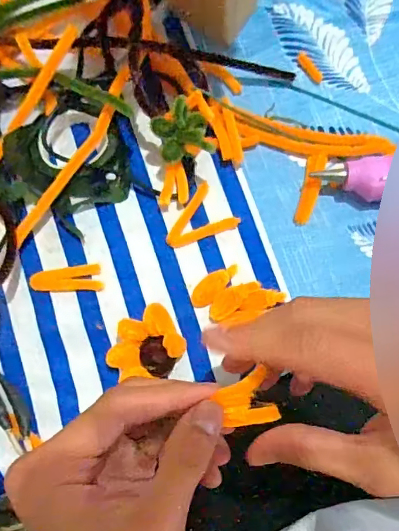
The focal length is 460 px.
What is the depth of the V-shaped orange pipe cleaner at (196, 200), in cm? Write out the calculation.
Edges: (167, 243), (239, 220)
Physical size ≈ 5.5 cm
Size in pixels = √((239 - 167)² + (243 - 220)²) = 76 px
Distance = focal length · physical size / size in pixels = 460 · 5.5 / 76 = 33.3 cm
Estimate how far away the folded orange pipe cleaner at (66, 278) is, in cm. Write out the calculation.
Edges: (29, 279), (100, 277)
Physical size ≈ 4.9 cm
Size in pixels = √((100 - 29)² + (279 - 277)²) = 71 px
Distance = focal length · physical size / size in pixels = 460 · 4.9 / 71 = 31.7 cm
